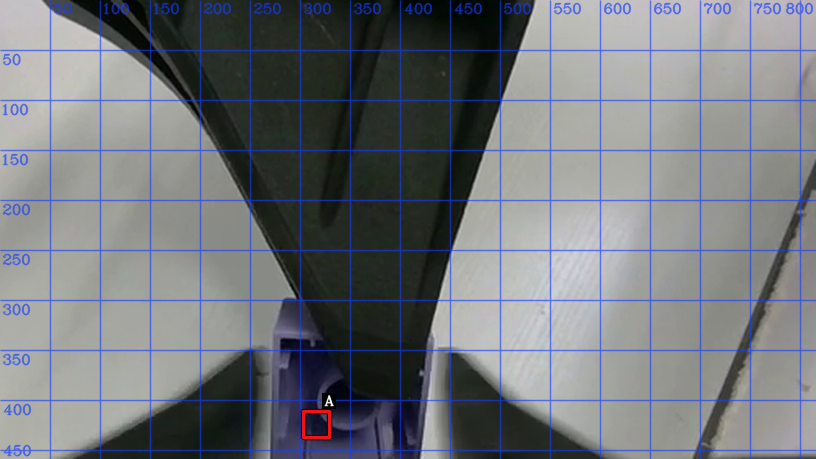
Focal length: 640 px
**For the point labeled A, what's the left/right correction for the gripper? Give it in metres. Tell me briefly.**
0.006 metres left, more or less.

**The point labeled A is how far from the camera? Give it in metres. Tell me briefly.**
Roughly 0.130 metres.

